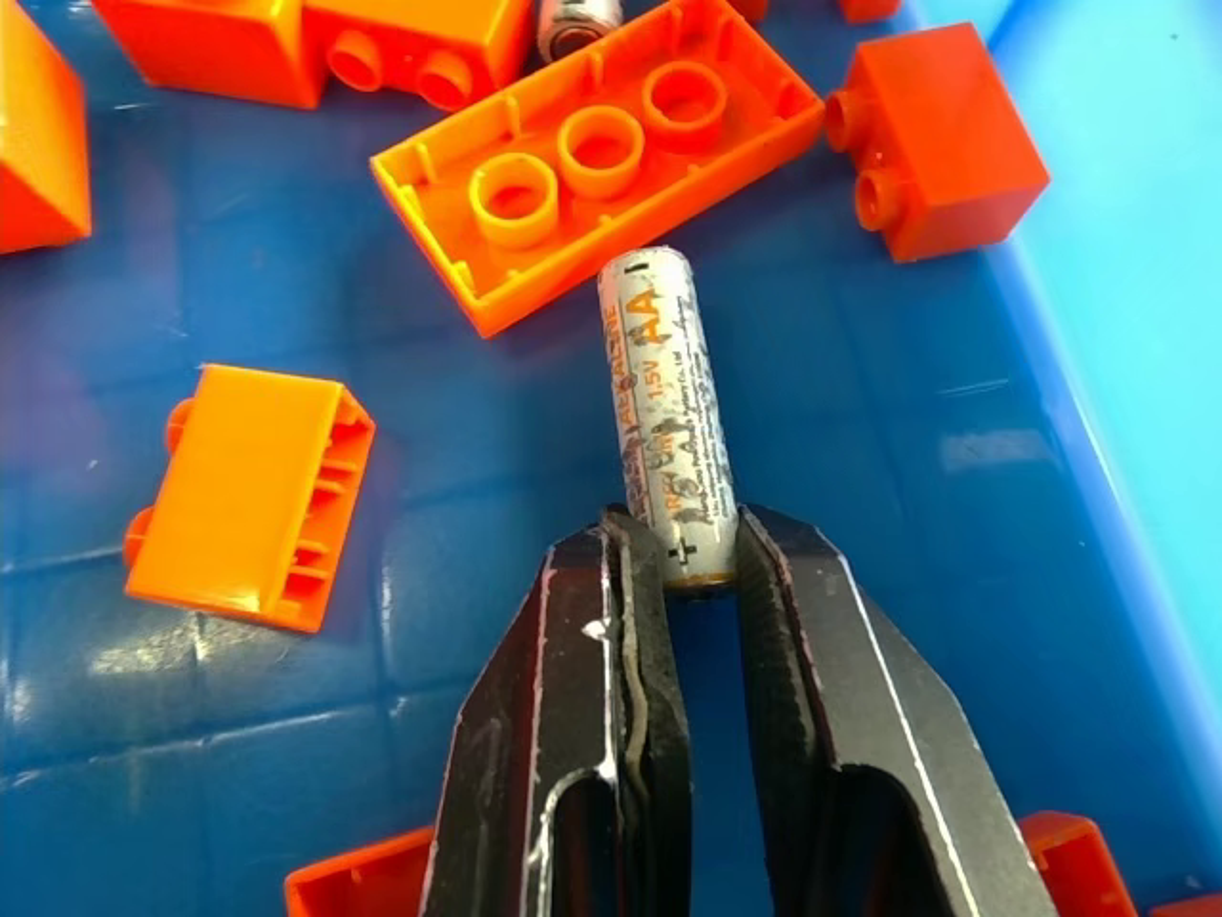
Is the width of the battery located at (667,423) above 30 mm?
A) No B) Yes
Answer:
A
Which is closer: the battery located at (667,423), the long orange brick located at (608,155)?
A) the battery B) the long orange brick
Answer:
A
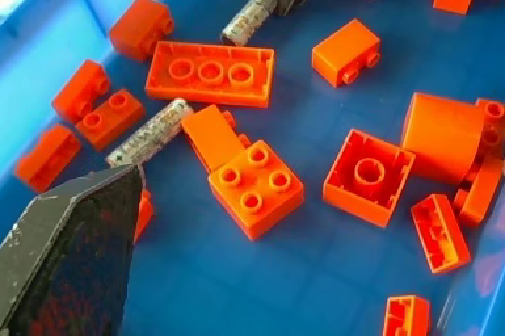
Is the width of the square orange brick located at (256,187) above 16 mm?
A) No B) Yes
Answer:
B
